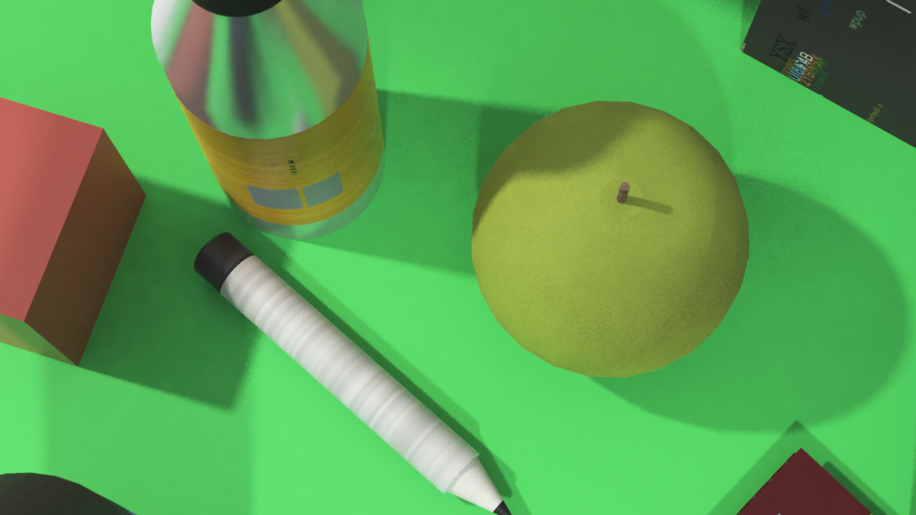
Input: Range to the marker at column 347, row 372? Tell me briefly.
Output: The z-distance from the camera to the marker at column 347, row 372 is 44.2 centimeters.
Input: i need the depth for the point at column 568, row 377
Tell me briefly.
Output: Looking through the camera, the point at column 568, row 377 is about 45.7 centimeters away.
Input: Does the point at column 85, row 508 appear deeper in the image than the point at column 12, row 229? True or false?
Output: false
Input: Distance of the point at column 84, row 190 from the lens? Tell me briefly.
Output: The distance from the camera to the point at column 84, row 190 is 41.8 centimeters.
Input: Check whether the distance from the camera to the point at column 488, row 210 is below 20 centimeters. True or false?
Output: false
